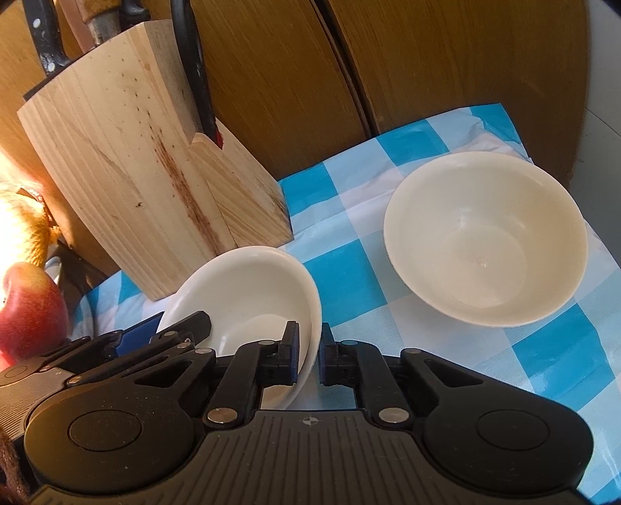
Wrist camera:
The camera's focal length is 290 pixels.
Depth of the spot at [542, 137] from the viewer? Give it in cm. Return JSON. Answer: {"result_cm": 27.9}
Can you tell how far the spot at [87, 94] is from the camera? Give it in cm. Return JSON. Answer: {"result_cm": 11.1}
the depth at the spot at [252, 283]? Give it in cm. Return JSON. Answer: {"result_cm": 17.3}
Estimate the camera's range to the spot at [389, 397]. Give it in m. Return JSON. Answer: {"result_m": 0.064}
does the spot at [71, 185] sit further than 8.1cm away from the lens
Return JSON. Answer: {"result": true}
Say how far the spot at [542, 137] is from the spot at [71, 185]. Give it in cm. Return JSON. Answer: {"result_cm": 52.7}
